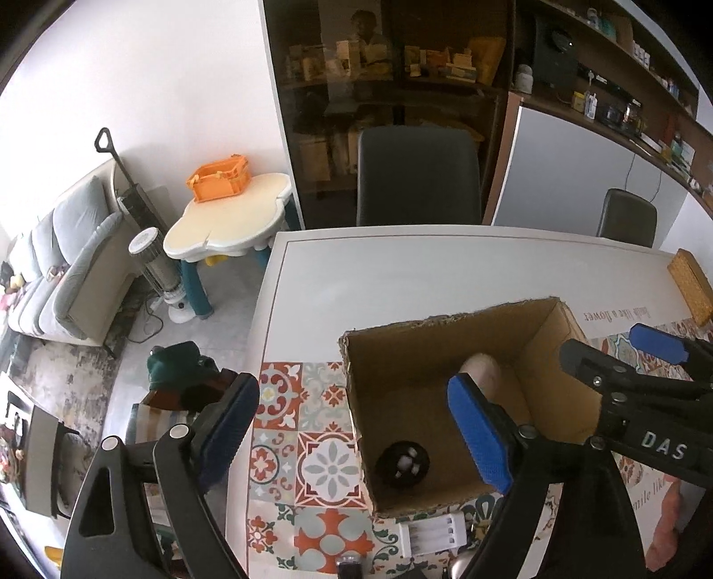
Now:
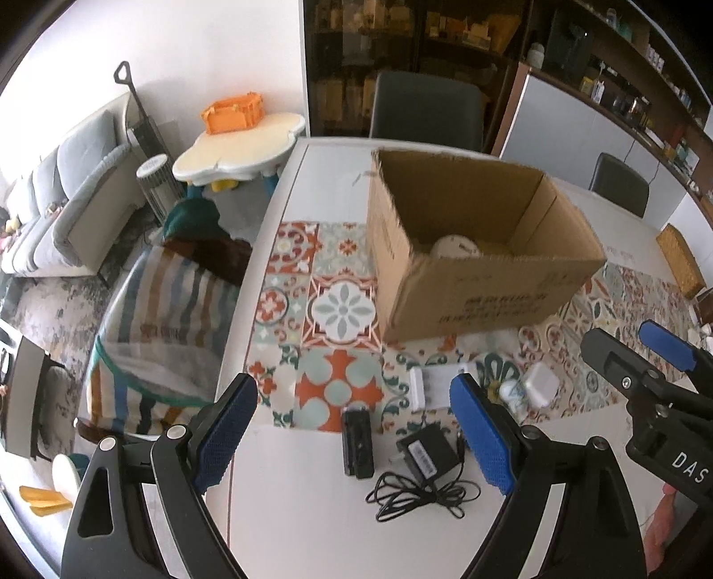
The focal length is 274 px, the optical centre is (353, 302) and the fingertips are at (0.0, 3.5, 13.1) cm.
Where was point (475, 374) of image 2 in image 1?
[462, 524]
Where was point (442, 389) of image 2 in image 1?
[429, 537]
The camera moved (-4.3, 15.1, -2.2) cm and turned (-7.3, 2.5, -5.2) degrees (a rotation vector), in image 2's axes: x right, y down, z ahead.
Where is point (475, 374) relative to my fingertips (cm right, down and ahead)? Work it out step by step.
Match in image 1: (462, 524)
Lens distortion: too large to triangulate
Estimated depth ≈ 27.2 cm
Right of the camera ≈ 13.4 cm
Down from the camera ≈ 7.9 cm
From the fingertips = (right, down, depth) - fingertips = (13.4, 7.9, 27.2) - (0.0, 3.5, 13.1) = (13.4, 4.4, 14.1) cm
Would closing now pinch that exact spot? no
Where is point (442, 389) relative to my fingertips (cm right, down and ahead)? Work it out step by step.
Match in image 1: (429, 537)
Lens distortion: too large to triangulate
Estimated depth ≈ 27.5 cm
Right of the camera ≈ 9.6 cm
Down from the camera ≈ 9.4 cm
From the fingertips = (right, down, depth) - fingertips = (9.6, 9.4, 27.5) - (0.0, 3.5, 13.1) = (9.6, 5.9, 14.4) cm
Would closing now pinch that exact spot? no
